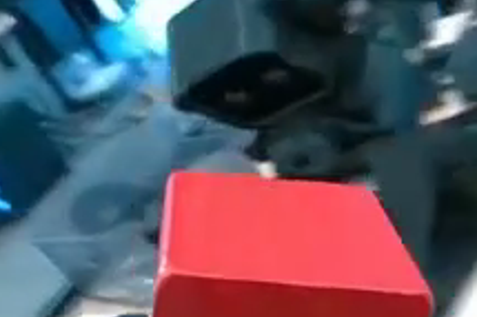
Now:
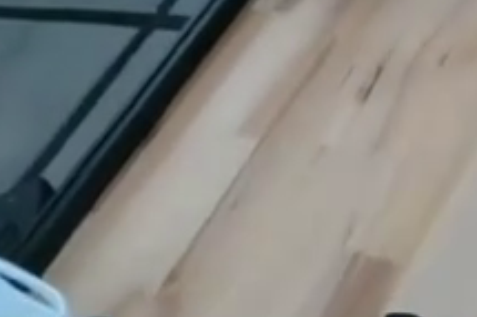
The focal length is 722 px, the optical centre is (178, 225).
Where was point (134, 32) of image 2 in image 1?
out of view
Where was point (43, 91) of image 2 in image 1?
out of view
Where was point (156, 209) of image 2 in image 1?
out of view
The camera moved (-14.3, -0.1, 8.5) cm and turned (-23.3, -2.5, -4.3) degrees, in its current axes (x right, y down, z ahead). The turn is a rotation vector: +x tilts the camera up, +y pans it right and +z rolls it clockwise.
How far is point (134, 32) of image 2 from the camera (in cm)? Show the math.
Same point in image 1: out of view, so can't triangulate
Estimated depth ≈ 239.1 cm
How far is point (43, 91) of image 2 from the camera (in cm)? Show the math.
Same point in image 1: out of view, so can't triangulate
Estimated depth ≈ 244.5 cm
